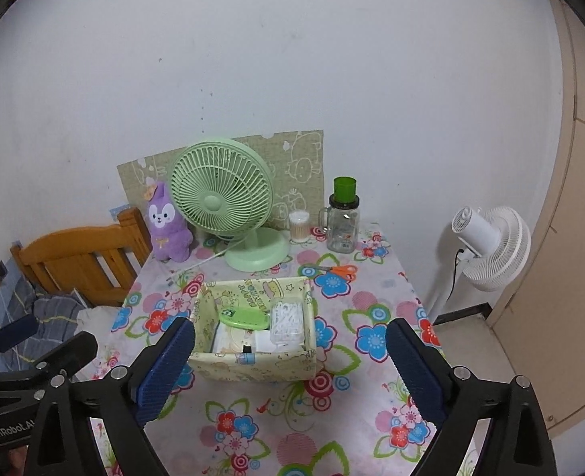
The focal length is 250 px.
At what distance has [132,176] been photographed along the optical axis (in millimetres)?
615

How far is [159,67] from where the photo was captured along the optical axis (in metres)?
0.452

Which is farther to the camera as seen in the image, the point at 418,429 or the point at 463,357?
the point at 463,357

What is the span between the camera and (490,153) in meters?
0.625

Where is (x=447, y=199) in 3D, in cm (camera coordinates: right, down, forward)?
(53.5, -13.9, 72.9)

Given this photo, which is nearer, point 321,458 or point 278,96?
point 321,458

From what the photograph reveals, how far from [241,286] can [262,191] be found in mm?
179

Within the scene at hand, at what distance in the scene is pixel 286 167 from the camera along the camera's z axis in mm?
653

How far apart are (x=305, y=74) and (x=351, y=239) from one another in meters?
0.428

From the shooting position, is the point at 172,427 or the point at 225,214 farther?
the point at 225,214

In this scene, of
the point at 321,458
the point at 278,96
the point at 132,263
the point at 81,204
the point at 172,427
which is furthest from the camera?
the point at 132,263

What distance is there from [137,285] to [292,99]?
64.1cm

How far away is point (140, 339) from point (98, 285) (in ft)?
2.010

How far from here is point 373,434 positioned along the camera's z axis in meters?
0.271

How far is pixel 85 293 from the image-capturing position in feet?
2.679

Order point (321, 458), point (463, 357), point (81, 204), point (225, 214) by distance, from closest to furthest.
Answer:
point (321, 458)
point (225, 214)
point (81, 204)
point (463, 357)

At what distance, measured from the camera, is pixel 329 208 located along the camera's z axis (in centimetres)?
60.0

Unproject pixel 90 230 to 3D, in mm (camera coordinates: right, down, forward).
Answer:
(-710, -38, 655)

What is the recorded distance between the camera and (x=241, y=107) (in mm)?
550

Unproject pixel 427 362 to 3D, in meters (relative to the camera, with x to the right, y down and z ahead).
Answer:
(0.050, 0.045, 0.072)

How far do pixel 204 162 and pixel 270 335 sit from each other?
0.323 meters

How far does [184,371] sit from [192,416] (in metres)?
0.094

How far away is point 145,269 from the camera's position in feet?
2.095
